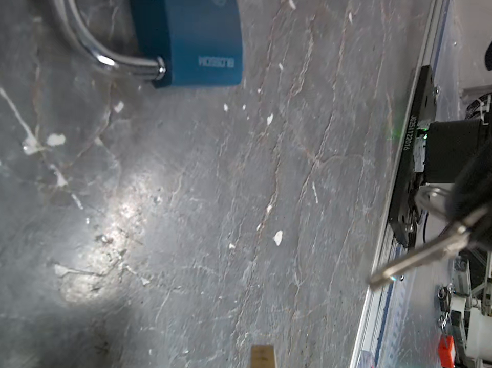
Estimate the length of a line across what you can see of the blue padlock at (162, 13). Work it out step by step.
Actual size ≈ 5.7 cm
Opposite edges: (55, 13), (238, 13)
Size in pixels = 238 − 55 = 183 px
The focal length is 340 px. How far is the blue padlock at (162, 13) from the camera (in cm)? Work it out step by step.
Depth = focal length × actual size / size in pixels = 340 × 5.7 / 183 = 10.6 cm
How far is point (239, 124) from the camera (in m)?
0.148
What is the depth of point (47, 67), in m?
0.086
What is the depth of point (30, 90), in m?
0.084
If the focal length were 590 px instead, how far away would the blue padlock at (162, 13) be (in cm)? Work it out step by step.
Depth = focal length × actual size / size in pixels = 590 × 5.7 / 183 = 18.4 cm
